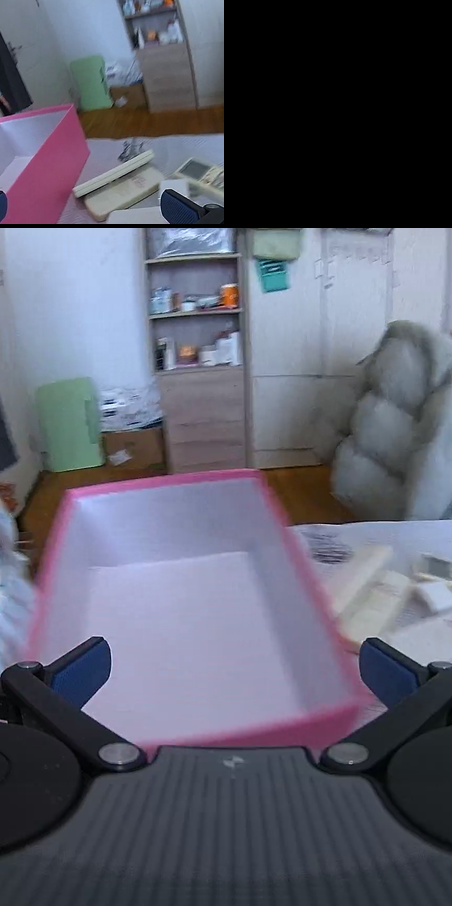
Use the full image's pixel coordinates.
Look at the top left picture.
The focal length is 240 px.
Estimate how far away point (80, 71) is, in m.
2.54
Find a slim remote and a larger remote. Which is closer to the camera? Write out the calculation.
Slim remote: at (114, 177), depth ≈ 35.6 cm
Larger remote: at (220, 179), depth ≈ 29.7 cm
Compare the depths: 29.7 < 35.6
Closer: larger remote
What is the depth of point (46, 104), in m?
2.23
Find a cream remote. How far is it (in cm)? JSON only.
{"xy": [124, 195], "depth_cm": 33.8}
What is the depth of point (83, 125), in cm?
240.5
